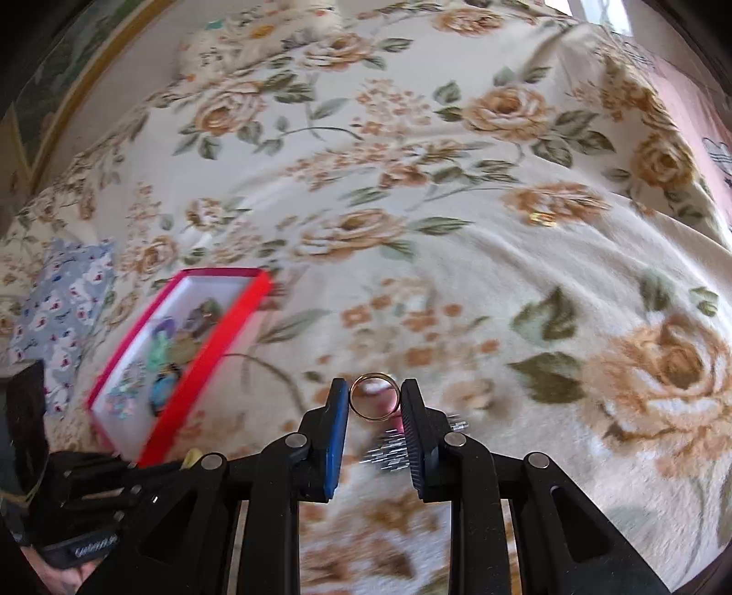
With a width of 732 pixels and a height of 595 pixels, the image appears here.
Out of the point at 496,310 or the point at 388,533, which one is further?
the point at 496,310

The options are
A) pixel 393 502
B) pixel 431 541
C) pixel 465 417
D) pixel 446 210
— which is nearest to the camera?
pixel 431 541

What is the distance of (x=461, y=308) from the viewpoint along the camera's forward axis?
215mm

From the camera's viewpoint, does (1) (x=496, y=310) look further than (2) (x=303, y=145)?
No

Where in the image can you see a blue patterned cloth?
[60,302]

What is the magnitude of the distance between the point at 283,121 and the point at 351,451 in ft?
1.907

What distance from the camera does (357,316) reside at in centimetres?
24.6

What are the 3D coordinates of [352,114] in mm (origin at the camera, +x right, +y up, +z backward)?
(-38, 386, -447)

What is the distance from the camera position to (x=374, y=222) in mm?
344

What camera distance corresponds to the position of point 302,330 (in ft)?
0.842

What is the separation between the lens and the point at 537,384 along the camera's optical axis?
0.151 metres

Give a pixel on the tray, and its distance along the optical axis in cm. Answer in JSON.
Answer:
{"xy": [215, 348], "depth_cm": 26.1}

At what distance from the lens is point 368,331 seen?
23.1 centimetres

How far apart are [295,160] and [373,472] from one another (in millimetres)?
550

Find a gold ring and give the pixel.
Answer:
(374, 402)

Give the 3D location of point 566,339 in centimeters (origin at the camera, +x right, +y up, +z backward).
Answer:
(13.7, -1.9, -16.3)

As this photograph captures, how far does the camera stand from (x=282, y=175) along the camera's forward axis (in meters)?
0.509

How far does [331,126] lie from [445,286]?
0.433 meters

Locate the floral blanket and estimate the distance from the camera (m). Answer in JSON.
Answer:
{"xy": [458, 274], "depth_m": 0.240}

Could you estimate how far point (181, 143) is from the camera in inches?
17.43

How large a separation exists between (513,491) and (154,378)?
38.0 cm
